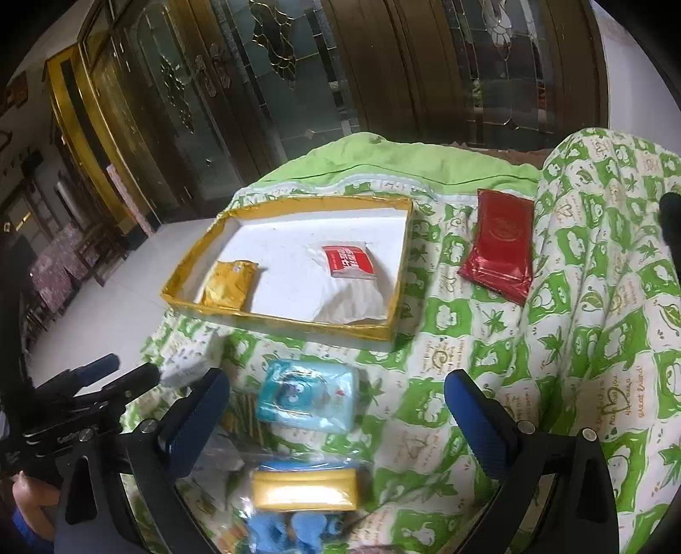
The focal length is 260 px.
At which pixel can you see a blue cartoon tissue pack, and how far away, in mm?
(306,398), 189 mm

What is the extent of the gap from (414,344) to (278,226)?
0.272m

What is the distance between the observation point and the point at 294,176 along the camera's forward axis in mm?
418

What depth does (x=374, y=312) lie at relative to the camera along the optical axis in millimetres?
216

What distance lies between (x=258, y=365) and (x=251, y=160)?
138.0 cm

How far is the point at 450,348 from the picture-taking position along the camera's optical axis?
0.662ft

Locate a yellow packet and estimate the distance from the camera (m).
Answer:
[228,283], 0.289 m

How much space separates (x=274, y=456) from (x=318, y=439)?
0.128 feet

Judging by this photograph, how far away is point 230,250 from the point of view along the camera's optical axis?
381mm

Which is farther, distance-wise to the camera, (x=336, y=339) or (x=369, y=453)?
(x=336, y=339)

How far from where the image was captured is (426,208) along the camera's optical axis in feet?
1.028

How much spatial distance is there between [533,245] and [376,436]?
9.66 inches

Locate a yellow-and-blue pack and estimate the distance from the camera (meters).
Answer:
(306, 488), 0.143 meters

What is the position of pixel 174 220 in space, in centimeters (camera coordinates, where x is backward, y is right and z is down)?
(-211.9, -157.6, -71.4)

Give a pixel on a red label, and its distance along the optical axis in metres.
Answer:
(349, 266), 0.230 metres

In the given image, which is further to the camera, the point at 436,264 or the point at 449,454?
the point at 436,264

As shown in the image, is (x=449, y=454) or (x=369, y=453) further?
(x=369, y=453)

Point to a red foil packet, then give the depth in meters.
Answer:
(500,242), 0.230 meters

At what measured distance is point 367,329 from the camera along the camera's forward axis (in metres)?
0.191

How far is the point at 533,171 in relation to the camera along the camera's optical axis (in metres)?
0.276

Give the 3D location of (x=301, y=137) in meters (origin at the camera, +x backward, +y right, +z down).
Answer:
(-1.061, -0.162, -0.734)

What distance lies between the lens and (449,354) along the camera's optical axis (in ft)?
0.653
